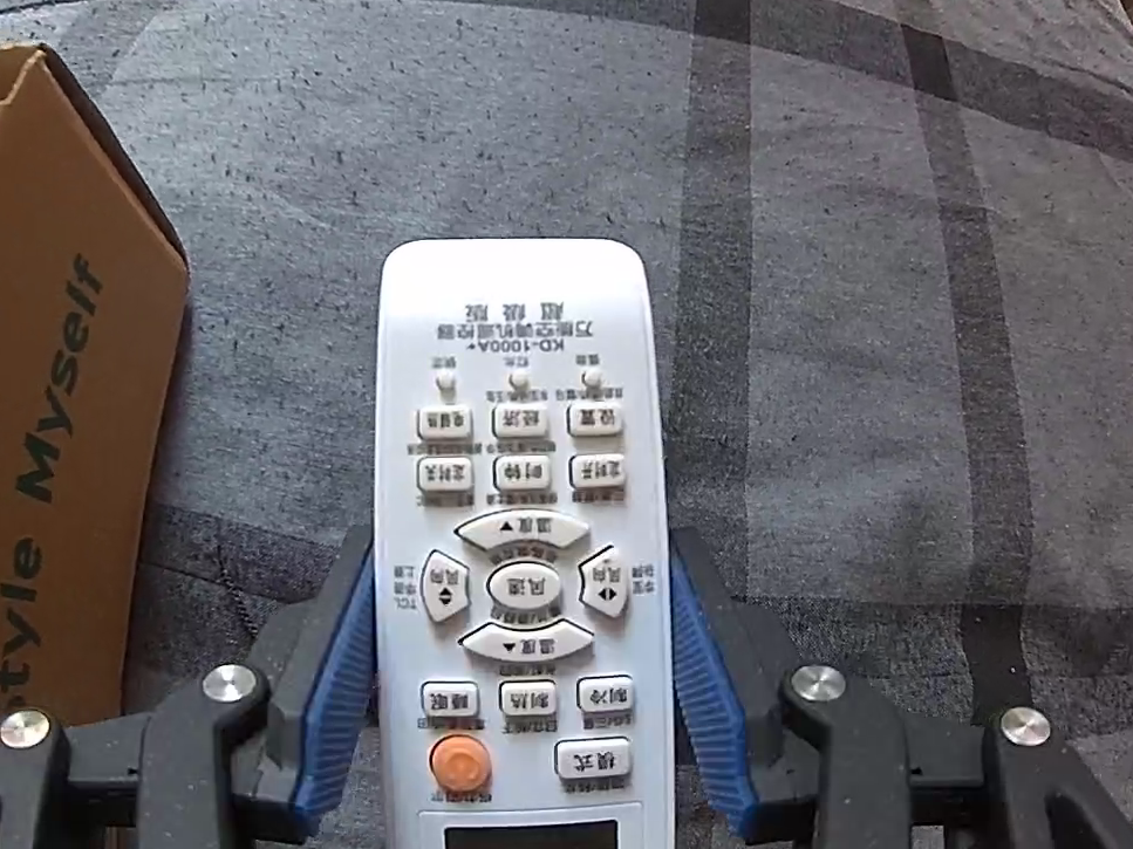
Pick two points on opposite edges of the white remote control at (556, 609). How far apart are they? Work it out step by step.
Real size ≈ 4.1 cm
Opposite edges: (377, 615), (668, 606)
Size in the image = sqrt((668 - 377)^2 + (615 - 606)^2) = 291 px
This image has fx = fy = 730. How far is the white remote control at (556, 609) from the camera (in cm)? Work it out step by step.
Depth = focal length * real size / size in the image = 730 * 4.1 / 291 = 10.3 cm
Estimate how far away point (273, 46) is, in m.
0.29
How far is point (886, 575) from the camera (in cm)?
21.0
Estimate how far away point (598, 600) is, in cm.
9.7
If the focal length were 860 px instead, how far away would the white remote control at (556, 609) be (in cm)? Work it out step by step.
Depth = focal length * real size / size in the image = 860 * 4.1 / 291 = 12.1 cm
